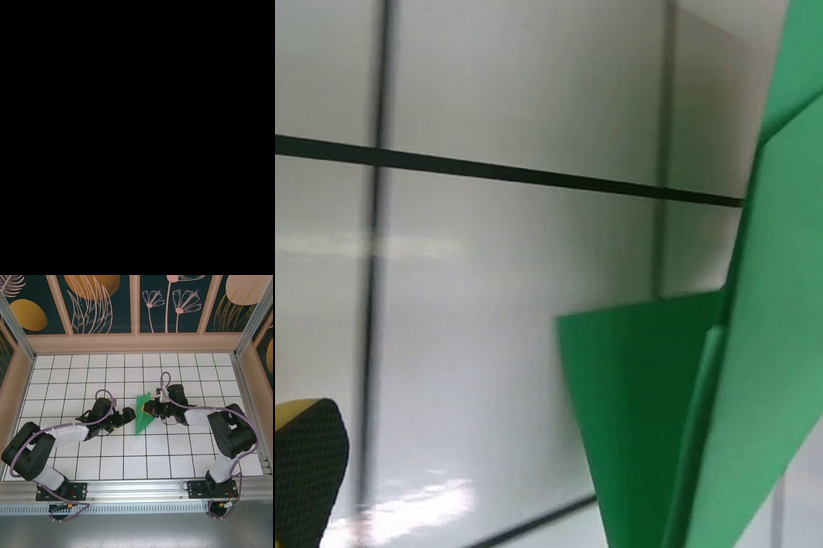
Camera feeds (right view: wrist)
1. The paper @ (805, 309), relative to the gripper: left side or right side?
right
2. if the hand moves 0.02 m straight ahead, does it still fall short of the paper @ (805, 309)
Yes
